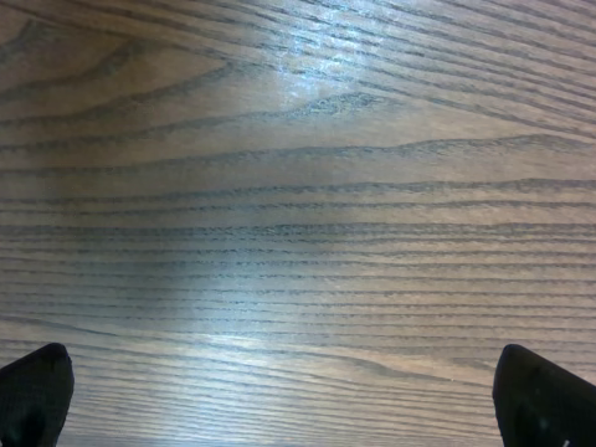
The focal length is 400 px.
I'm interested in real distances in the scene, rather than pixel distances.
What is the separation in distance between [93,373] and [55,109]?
0.12 meters

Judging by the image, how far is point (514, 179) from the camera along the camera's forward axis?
176 mm

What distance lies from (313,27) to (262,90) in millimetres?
27

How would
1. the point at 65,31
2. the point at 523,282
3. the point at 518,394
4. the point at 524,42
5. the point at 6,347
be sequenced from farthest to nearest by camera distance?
the point at 523,282
the point at 6,347
the point at 524,42
the point at 65,31
the point at 518,394

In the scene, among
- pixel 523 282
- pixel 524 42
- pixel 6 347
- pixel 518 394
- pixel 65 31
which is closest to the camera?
pixel 518 394

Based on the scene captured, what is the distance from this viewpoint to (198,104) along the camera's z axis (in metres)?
0.14

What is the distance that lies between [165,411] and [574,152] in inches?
8.86

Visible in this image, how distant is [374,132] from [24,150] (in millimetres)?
131

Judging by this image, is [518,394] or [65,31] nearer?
[518,394]

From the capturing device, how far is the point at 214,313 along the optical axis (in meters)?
0.18

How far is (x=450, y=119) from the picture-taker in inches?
6.32

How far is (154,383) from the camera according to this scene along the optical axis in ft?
0.64

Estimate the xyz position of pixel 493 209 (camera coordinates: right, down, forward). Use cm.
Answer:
(8.5, -0.6, 18.1)

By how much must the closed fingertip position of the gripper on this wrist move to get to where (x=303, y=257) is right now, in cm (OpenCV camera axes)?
(0.8, -1.9, 8.2)

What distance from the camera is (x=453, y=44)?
5.86 inches

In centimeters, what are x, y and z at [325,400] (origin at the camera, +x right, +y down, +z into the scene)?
(1.5, 9.4, 21.5)

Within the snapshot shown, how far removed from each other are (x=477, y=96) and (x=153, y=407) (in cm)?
20.6

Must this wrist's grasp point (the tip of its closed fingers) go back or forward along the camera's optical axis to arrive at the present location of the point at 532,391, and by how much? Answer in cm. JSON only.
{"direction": "back", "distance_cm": 1.7}

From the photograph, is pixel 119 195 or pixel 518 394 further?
pixel 119 195

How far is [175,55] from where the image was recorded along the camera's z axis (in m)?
0.14

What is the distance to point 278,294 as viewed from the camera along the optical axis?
7.19 inches

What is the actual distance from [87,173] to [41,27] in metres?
0.05

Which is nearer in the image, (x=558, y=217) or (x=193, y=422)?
(x=558, y=217)

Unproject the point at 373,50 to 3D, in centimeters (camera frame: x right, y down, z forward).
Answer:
(2.7, -6.2, 14.6)

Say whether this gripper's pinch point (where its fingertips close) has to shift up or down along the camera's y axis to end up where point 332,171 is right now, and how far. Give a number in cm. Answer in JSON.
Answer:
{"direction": "up", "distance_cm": 5.4}

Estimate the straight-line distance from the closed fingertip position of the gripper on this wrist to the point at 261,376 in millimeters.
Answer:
115

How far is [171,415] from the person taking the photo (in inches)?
8.03
